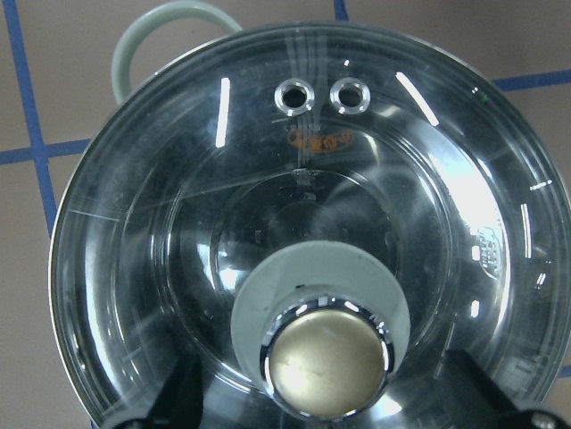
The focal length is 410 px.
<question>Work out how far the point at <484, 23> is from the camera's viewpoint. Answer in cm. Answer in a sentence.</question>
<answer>Along the camera's viewing axis, the point at <484, 23> is 30.4 cm out.</answer>
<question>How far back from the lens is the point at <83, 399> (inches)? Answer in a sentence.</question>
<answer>In camera coordinates, the point at <83, 399> has a depth of 7.3 in.</answer>
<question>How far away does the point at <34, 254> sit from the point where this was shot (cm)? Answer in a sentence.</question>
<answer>From the viewpoint of this photo, the point at <34, 254> is 32.9 cm away.</answer>
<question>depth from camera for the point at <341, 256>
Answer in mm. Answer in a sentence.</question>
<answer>The point at <341, 256> has a depth from the camera of 147 mm.</answer>
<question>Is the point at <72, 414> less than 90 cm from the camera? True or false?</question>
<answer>True</answer>
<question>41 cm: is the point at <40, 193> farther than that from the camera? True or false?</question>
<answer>False</answer>
